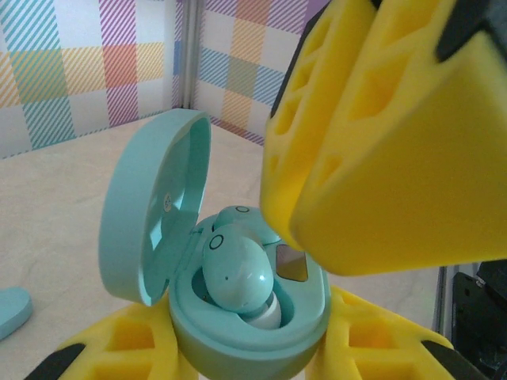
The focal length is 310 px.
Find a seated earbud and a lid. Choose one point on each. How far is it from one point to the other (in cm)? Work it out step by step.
Seated earbud: pixel (236, 267), depth ≈ 6.7 cm
Lid: pixel (141, 215), depth ≈ 5.2 cm
Gap across the image ≈ 2.0 cm
Depth gap = 6.7 − 5.2 = 1.5 cm
Distance = √(gap across the image² + depth gap²) = √(2.0² + 1.5²) = 2.5 cm
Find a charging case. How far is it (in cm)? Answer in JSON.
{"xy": [152, 241], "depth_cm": 8.2}
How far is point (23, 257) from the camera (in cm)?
38.1
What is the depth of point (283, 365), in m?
0.06
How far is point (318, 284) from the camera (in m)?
0.08
